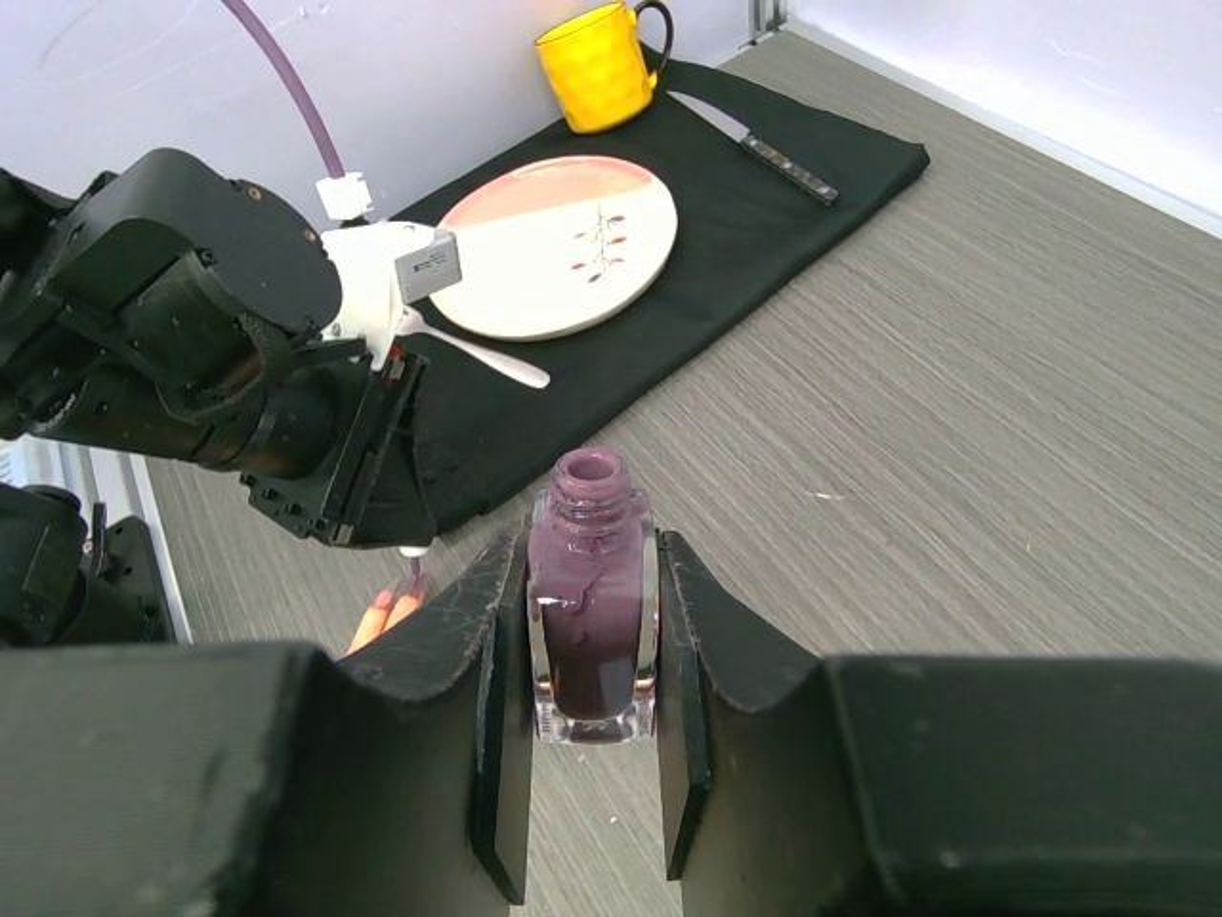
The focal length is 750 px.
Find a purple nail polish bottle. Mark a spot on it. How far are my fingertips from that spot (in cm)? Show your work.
Where the fingertips would meet: at (599, 548), depth ≈ 14.9 cm
Purple nail polish bottle: at (592, 600), depth ≈ 11.4 cm
Ahead = object depth − fingertip depth = 11.4 − 14.9 = -3.5 cm
Right of the fingertips ≈ 0.0 cm
Down from the fingertips ≈ 0.4 cm
Total distance = √(ahead² + right² + down²) = √((-3.5)² + 0.0² + 0.4²) = 3.5 cm
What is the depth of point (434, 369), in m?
0.556
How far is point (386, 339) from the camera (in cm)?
33.6
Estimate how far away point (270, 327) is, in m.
0.240
